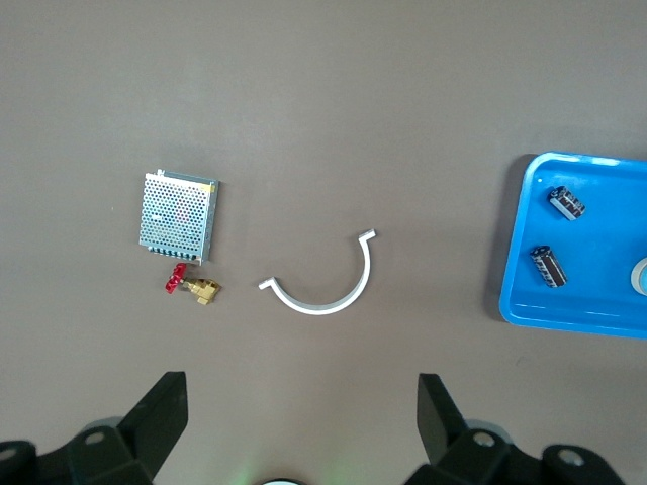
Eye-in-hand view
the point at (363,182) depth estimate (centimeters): 59.9
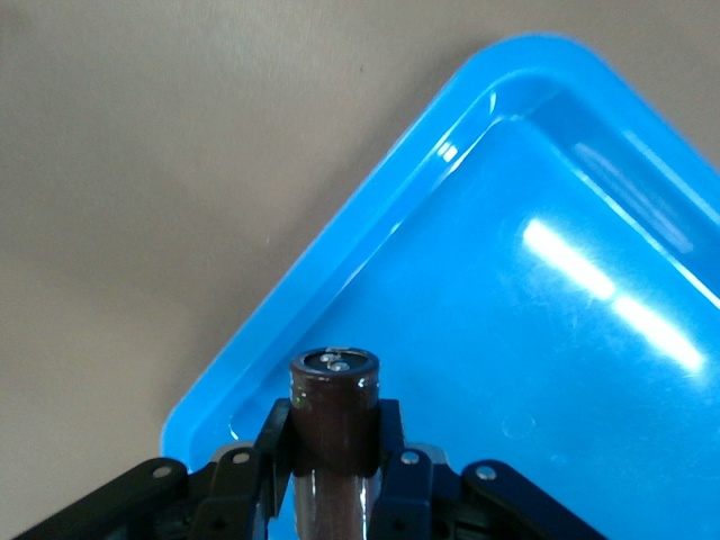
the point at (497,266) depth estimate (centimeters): 20.1
